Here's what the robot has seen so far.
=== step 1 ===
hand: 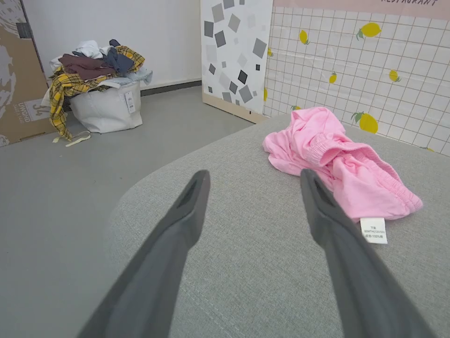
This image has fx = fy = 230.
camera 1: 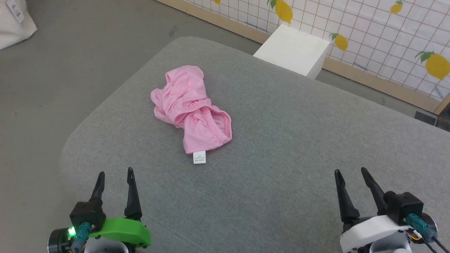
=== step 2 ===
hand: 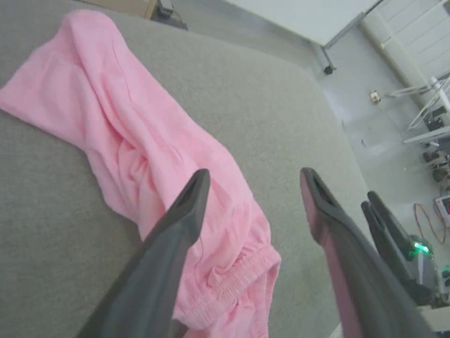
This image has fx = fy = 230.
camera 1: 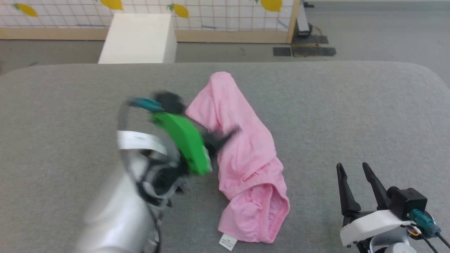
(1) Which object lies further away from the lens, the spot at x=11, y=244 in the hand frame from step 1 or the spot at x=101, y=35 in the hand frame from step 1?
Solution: spot at x=101, y=35 in the hand frame from step 1
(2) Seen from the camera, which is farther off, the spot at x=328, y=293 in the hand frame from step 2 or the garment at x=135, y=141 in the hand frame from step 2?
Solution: spot at x=328, y=293 in the hand frame from step 2
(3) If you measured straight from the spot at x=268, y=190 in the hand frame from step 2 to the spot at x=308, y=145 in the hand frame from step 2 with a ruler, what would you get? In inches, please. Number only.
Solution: 6.3
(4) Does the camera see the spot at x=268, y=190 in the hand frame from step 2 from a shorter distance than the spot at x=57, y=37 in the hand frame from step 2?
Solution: no
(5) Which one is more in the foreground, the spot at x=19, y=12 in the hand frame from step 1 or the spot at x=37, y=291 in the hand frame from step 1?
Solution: spot at x=37, y=291 in the hand frame from step 1
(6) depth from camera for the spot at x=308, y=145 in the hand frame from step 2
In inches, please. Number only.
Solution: 16.0
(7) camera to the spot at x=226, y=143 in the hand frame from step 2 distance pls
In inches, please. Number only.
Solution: 11.2
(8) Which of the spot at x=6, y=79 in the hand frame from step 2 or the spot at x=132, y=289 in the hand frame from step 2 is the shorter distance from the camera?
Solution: spot at x=132, y=289 in the hand frame from step 2
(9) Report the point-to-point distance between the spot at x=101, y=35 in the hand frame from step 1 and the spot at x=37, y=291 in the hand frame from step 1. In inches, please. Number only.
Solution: 53.6
